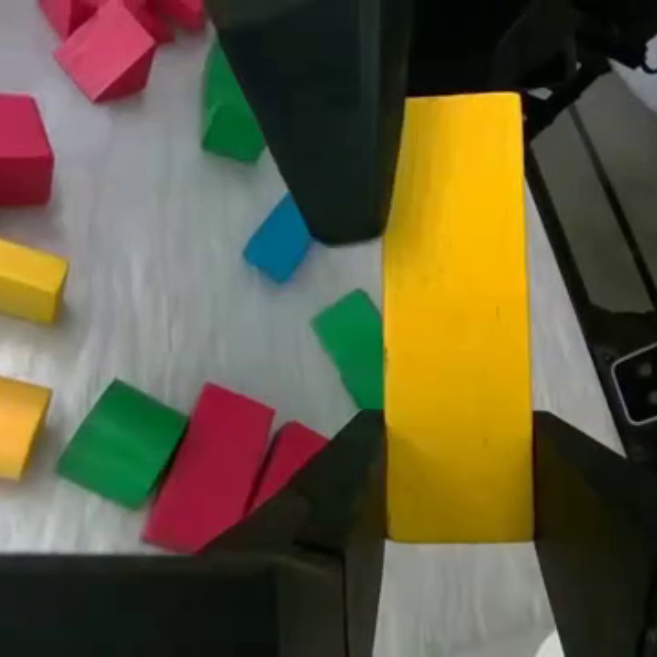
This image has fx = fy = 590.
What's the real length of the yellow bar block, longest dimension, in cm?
7.5
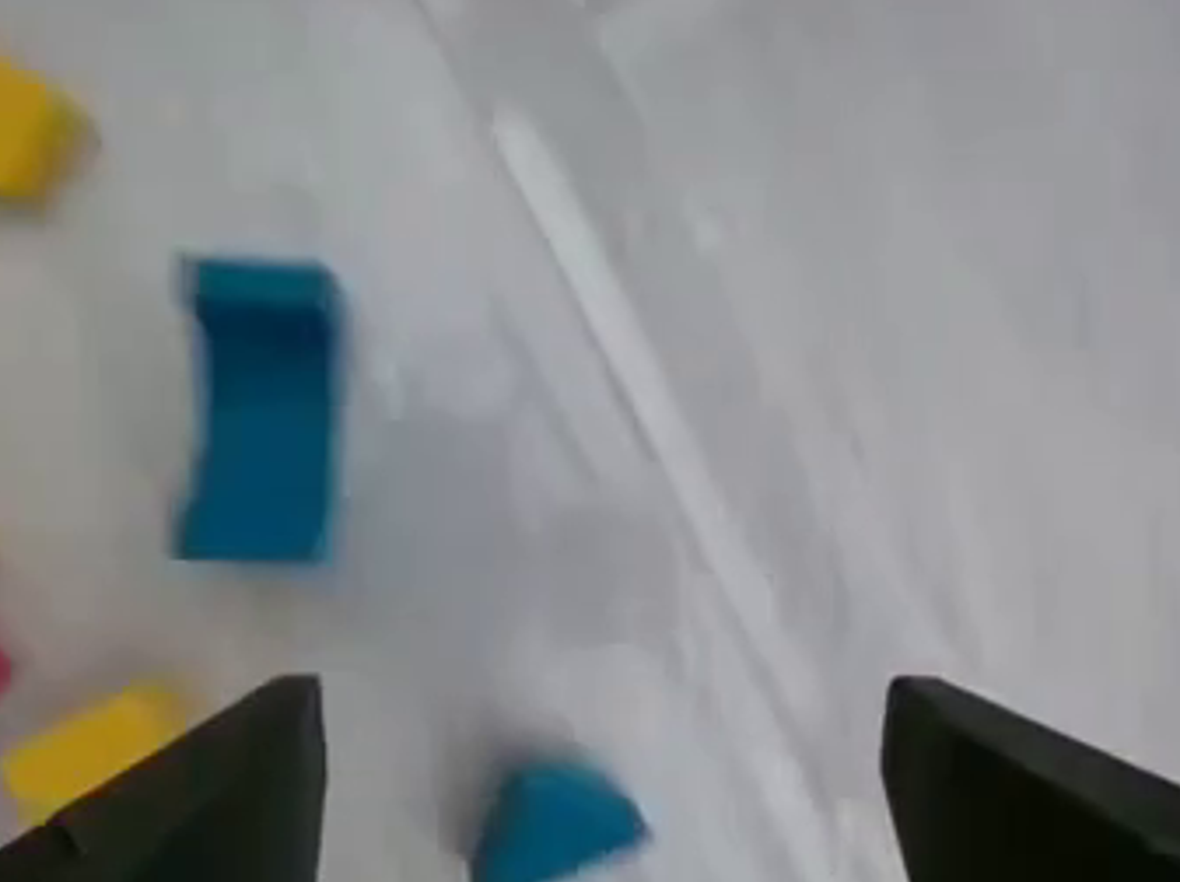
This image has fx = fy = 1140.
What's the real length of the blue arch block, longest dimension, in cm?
6.0
